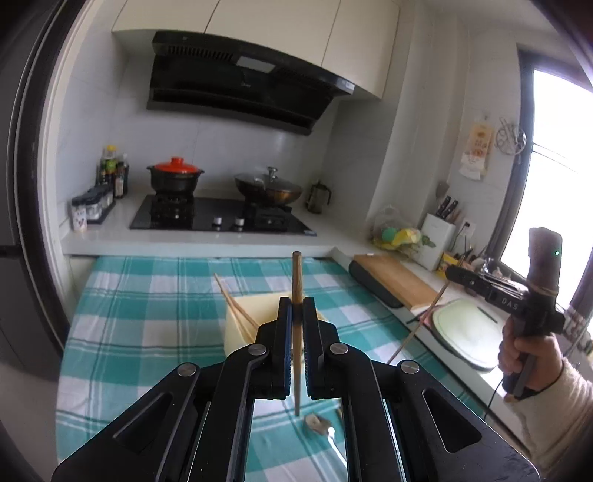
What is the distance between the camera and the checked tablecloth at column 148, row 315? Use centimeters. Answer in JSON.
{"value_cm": 42.8}
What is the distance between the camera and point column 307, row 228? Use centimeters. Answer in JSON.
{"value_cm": 102.9}
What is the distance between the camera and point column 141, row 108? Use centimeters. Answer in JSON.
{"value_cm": 79.4}
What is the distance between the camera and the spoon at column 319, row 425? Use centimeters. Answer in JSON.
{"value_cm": 29.9}
